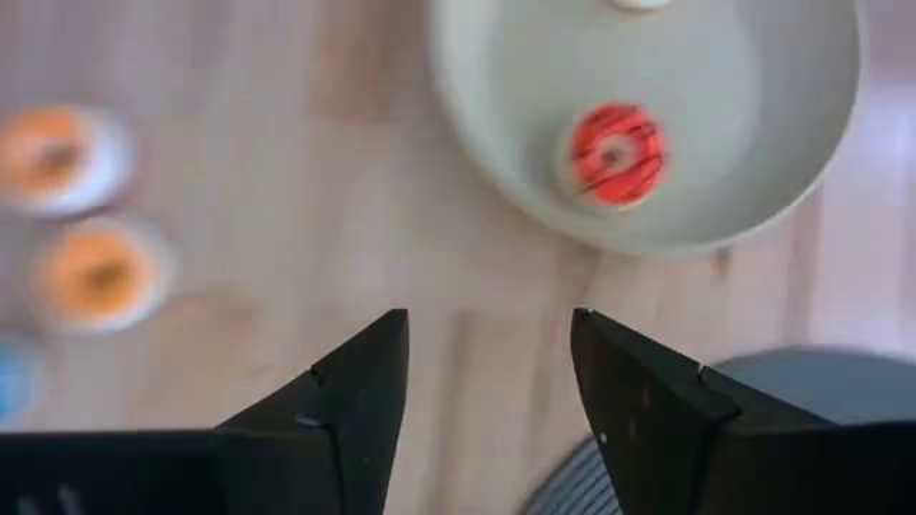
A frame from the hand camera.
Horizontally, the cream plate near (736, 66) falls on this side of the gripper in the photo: right
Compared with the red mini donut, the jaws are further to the left in the image.
